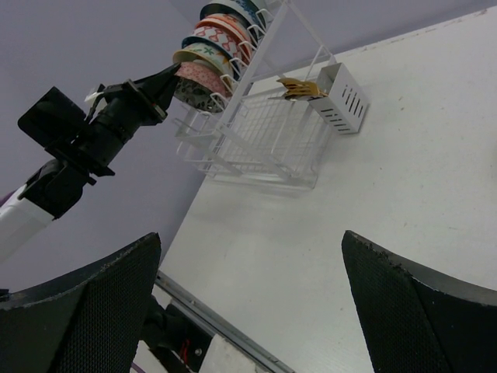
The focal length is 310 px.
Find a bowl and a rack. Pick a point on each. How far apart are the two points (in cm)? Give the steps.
Bowl: pixel (199, 81), depth ≈ 48.2 cm
Rack: pixel (265, 140), depth ≈ 83.0 cm
Difference in the image plane ≈ 12.2 cm
Depth difference = 83.0 - 48.2 = 34.8 cm
Straight-line distance = sqrt(difference in the image plane^2 + depth difference^2) = sqrt(12.2^2 + 34.8^2) = 36.9 cm
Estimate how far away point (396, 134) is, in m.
0.541
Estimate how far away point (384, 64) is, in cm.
64.7
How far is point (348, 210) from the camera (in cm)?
53.7
